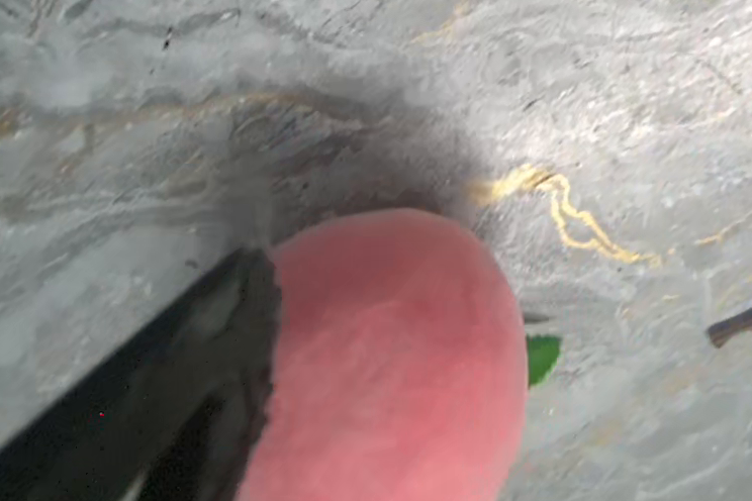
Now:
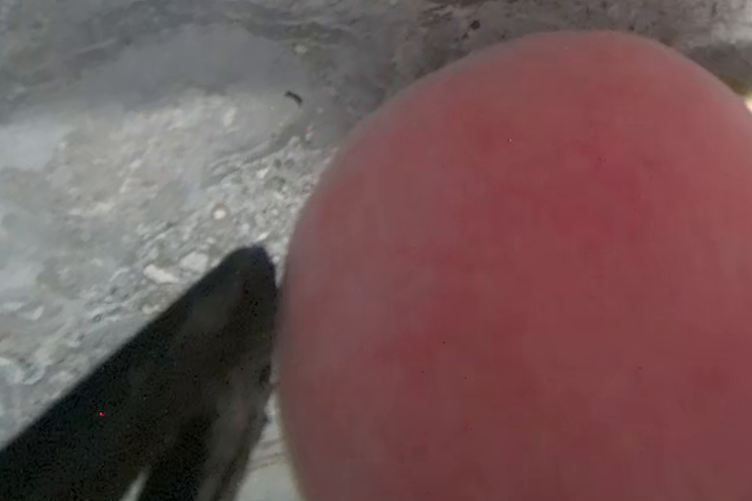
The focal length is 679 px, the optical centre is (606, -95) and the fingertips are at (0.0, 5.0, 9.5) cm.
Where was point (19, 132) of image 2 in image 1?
[0, 338]
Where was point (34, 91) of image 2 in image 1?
[11, 304]
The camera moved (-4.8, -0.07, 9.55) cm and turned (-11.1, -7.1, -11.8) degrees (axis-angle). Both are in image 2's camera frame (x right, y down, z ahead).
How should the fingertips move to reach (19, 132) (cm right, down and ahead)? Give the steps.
Match in image 1: (0, 338)
Lens distortion: small
Without the rotation = (0, 338) rotated by (11.1, 7.1, 11.8) degrees = (125, 43)
Disparity in x = 125 − 19 = 106 px
Pixels from centre = 125 − 606 = -481 px
Depth = (focal length × move right − pixels from centre × move ahead) / disparity = (679 × (-4.8) − (-481) × 9.55) / 106 = (-3259.2 − (-4593.55)) / 106 = 1334.35 / 106 = 12.6 cm
Right of the camera ≈ -10.9 cm
Down from the camera ≈ 4.0 cm
From the fingertips = (right, down, depth) − fingertips = (-10.9, 4.0, 12.6) − (0.0, 5.0, 9.5) = (-10.9, -1.0, 3.1) cm
Between the fingers? no
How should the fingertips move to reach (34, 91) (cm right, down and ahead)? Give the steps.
Match in image 1: (11, 304)
Lens distortion: small
Without the rotation = (11, 304) rotated by (11.1, 7.1, 11.8) degrees = (134, 19)
Disparity in x = 134 − 34 = 100 px
Pixels from centre = 134 − 606 = -472 px
Depth = (focal length × move right − pixels from centre × move ahead) / disparity = (679 × (-4.8) − (-472) × 9.55) / 100 = (-3259.2 − (-4507.6)) / 100 = 1248.4 / 100 = 12.5 cm
Right of the camera ≈ -10.5 cm
Down from the camera ≈ 3.2 cm
From the fingertips = (right, down, depth) − fingertips = (-10.5, 3.2, 12.5) − (0.0, 5.0, 9.5) = (-10.5, -1.8, 3.0) cm
Between the fingers? no
